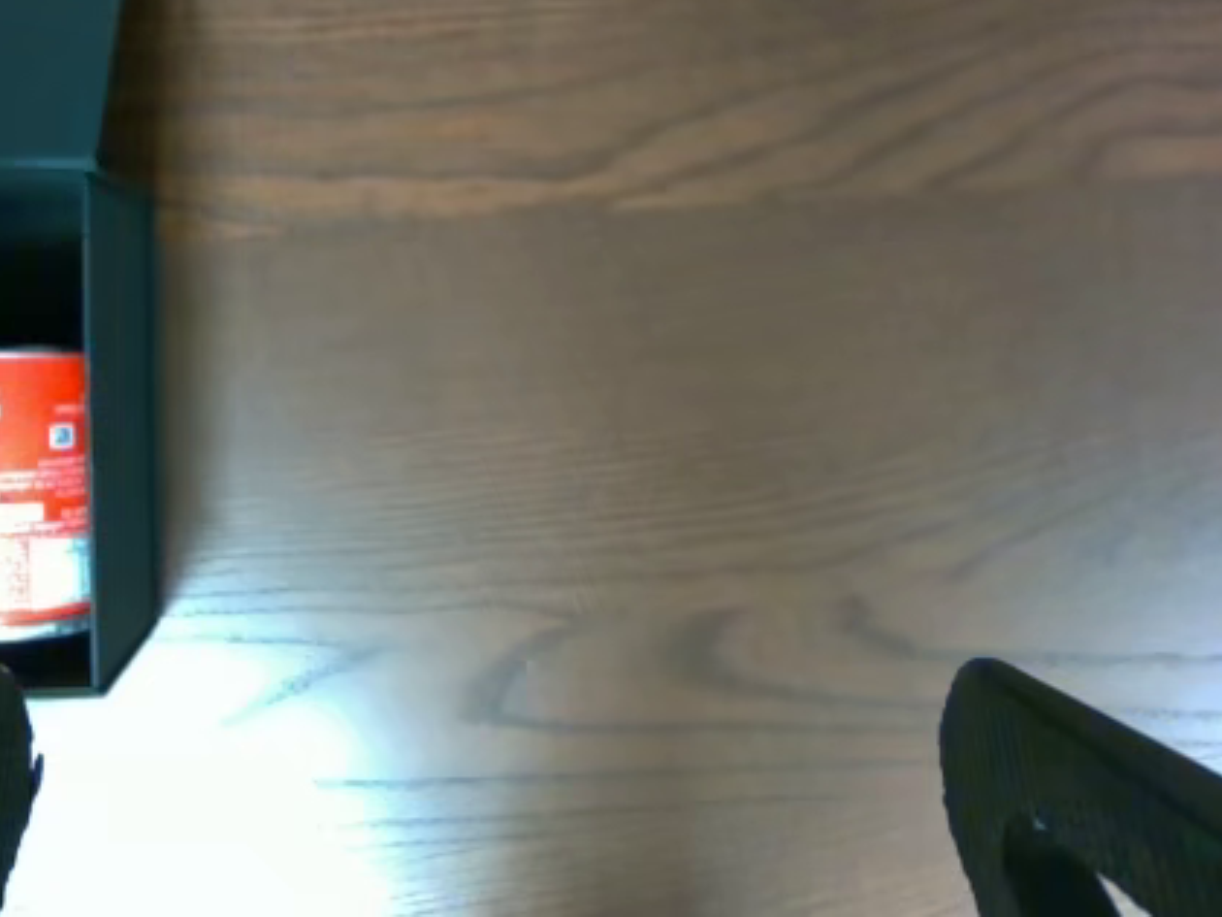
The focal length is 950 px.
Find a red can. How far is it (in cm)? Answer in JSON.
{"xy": [10, 493], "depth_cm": 32.5}
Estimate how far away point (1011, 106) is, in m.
0.418
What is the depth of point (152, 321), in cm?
38.7
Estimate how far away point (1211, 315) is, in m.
0.434
